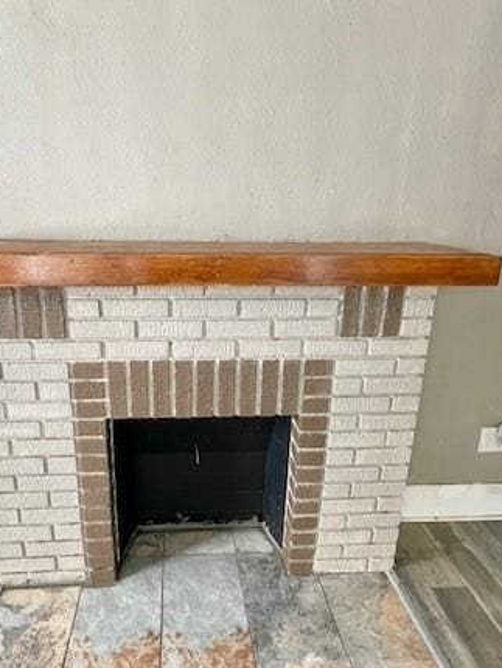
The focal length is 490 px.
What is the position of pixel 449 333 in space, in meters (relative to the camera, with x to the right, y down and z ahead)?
(0.75, 0.00, 1.93)

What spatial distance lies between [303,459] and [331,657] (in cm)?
58

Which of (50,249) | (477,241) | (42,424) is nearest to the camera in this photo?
(50,249)

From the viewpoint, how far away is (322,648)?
1.51 meters

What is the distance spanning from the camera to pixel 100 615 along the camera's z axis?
156 cm

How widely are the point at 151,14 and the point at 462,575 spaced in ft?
7.12

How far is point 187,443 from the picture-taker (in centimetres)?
187

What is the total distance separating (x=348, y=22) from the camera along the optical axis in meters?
1.53

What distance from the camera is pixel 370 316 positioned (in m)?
1.55

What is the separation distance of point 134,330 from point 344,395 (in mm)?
710

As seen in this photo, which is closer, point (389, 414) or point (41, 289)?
point (41, 289)

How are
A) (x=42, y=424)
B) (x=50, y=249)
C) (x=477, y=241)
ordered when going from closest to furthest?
(x=50, y=249), (x=42, y=424), (x=477, y=241)

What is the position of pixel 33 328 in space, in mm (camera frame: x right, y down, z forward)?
(-648, -16, 1408)

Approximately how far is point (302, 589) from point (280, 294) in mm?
1044

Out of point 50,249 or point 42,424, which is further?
point 42,424

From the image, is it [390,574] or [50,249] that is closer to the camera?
[50,249]

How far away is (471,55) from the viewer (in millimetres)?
1629

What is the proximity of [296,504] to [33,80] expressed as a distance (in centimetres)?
162

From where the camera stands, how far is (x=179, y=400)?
1533 mm

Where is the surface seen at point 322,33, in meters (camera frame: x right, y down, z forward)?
(0.21, -0.92, 1.53)

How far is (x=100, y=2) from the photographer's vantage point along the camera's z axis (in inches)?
55.7

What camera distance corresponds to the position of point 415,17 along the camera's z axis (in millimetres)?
1562

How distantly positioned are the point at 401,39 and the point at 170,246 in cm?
97
